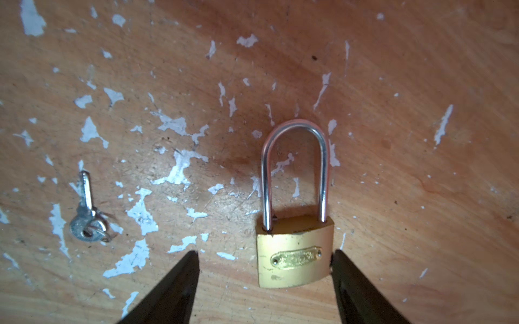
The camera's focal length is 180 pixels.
Input: Which side of the padlock at <294, 241>, right or left in the image, would need padding to protect it from a sideways knock against the small silver key at <89, 227>?
(A) right (B) left
Output: (B) left
Input: To approach the small silver key at <89, 227> from the side away from the padlock at <294, 241>, do I come in from the right or left, in the camera view?
(A) left (B) right
Output: (A) left
Input: Turn the image a quarter turn anticlockwise: which of the shackle at <292, 124> or the small silver key at <89, 227> is then nearer the left-hand edge?
(A) the shackle (B) the small silver key
Output: (A) the shackle
